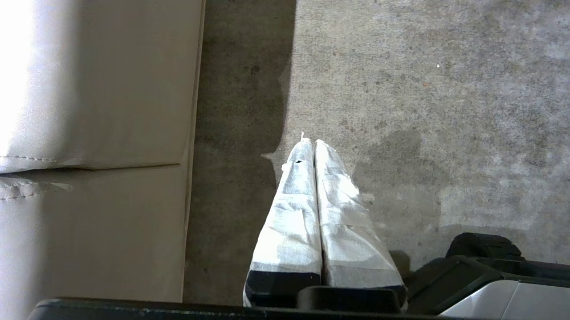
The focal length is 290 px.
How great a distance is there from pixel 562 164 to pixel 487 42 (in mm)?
273

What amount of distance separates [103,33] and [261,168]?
399 millimetres

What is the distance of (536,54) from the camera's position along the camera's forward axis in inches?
21.42

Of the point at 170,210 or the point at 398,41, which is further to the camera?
the point at 398,41

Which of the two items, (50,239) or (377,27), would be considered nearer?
(50,239)

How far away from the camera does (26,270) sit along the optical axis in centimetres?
16.4

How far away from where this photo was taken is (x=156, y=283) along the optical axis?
0.32m

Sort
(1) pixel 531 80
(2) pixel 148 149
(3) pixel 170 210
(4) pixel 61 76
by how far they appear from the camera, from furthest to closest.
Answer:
(1) pixel 531 80
(3) pixel 170 210
(2) pixel 148 149
(4) pixel 61 76

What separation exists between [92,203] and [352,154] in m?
0.45

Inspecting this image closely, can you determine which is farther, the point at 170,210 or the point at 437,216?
the point at 437,216

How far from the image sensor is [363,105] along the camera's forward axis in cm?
56.1

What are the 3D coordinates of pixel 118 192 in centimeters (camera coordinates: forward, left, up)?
(24.6, 14.1, -2.4)

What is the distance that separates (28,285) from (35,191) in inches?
2.07

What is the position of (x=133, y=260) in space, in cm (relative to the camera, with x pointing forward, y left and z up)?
(27.1, 14.1, -9.0)

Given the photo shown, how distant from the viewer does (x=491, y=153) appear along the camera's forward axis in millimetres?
553

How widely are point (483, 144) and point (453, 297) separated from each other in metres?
0.35

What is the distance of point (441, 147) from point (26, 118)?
0.60 meters

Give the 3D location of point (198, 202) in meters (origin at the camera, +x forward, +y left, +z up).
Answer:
(0.571, 0.169, -0.074)

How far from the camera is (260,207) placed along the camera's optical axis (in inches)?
22.40

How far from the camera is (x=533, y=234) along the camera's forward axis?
0.56 metres

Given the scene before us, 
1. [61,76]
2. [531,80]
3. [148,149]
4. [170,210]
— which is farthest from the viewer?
[531,80]

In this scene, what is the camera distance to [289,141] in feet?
1.86

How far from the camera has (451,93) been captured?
1.814 ft
